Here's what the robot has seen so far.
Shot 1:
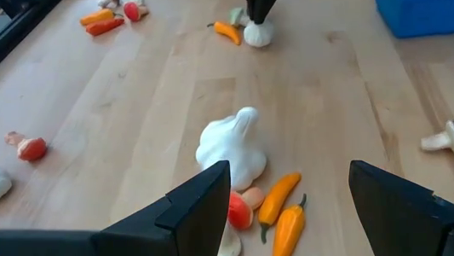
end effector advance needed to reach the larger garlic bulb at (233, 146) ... 9.0 cm
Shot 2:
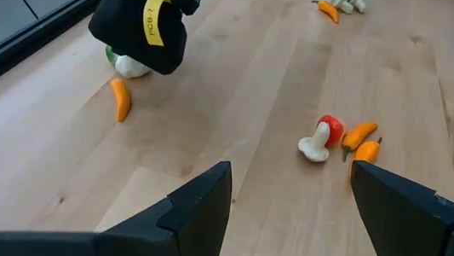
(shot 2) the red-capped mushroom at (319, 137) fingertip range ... 14.3 cm
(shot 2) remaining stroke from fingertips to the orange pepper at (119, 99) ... 17.7 cm
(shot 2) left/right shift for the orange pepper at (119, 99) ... left by 15.9 cm
